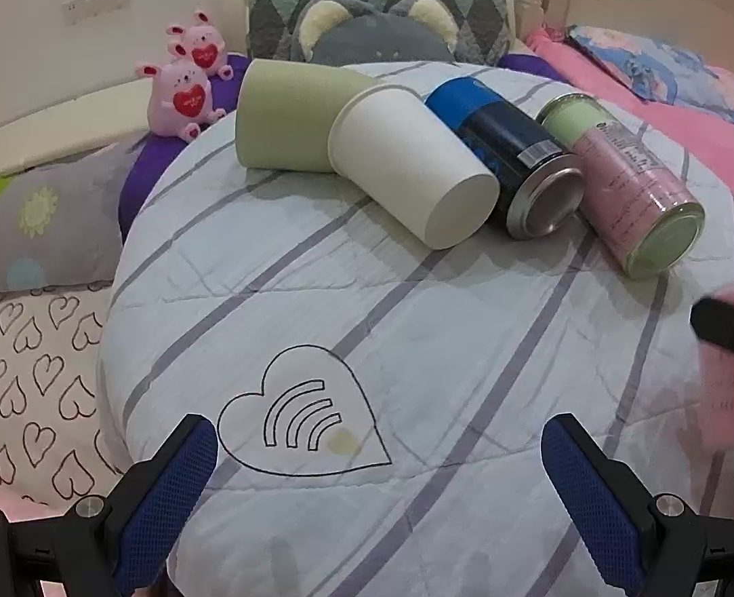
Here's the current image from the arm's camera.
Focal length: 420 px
Where along the depth axis is the surface at (460, 47), counting from the camera? 851 millimeters.
For this photo, is the surface at (374, 203) or the surface at (516, 191) closer to the camera? The surface at (516, 191).
Of the surface at (34, 380) and the surface at (421, 289), which has the smaller depth? The surface at (421, 289).
Distance from the surface at (133, 378) to the surface at (460, 47)? 984 millimeters.
At what distance from the camera does the surface at (165, 421) appear? 163 millimeters.
Straight-line distance, the surface at (374, 203) to the surface at (421, 289)? 74 millimeters.
